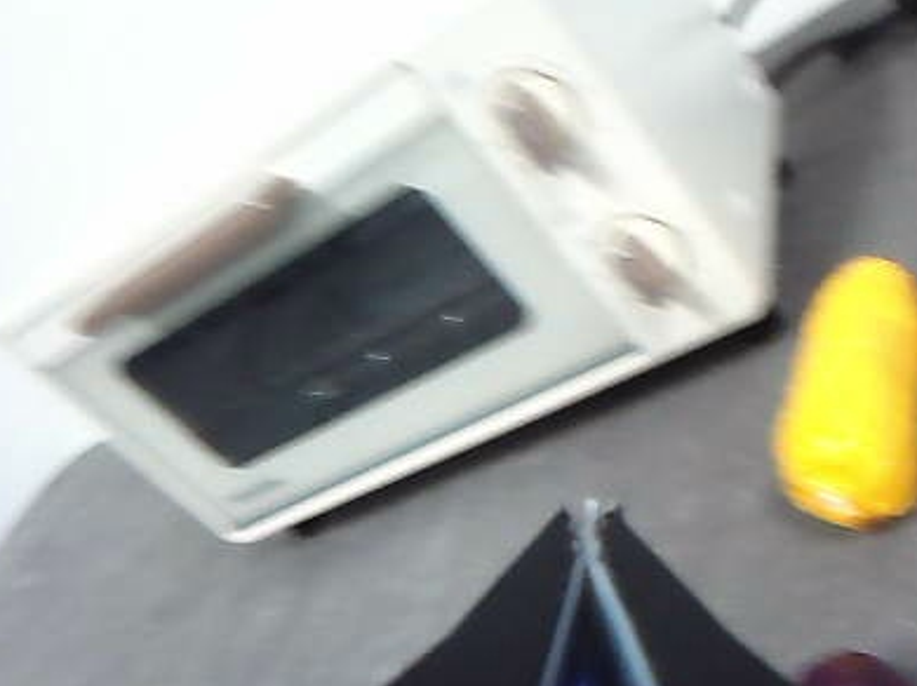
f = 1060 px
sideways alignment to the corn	right by 8.6 centimeters
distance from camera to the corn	35.7 centimeters
